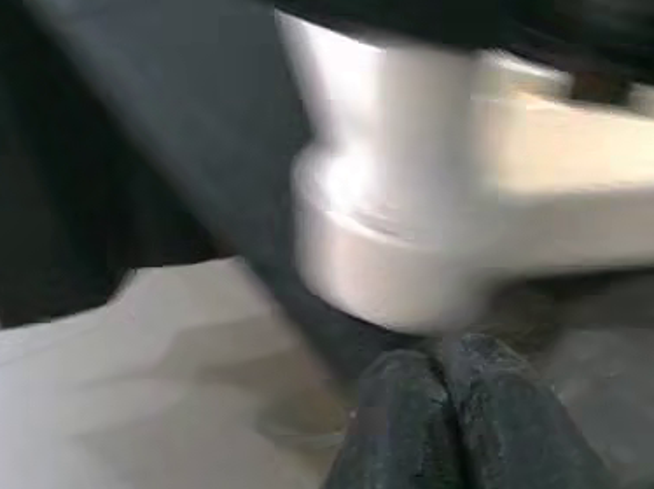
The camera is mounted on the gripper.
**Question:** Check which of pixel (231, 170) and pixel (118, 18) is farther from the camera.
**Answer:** Pixel (118, 18)

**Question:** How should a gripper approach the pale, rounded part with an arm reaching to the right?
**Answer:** Move in slowly and avoid bumping it, then close gently around a firm section.

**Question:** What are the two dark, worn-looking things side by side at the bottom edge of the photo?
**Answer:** The gripper's fingers

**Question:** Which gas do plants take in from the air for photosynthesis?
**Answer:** Carbon dioxide

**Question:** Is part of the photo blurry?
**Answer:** Yes, it is

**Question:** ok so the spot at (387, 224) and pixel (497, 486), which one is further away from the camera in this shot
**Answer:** The spot at (387, 224)

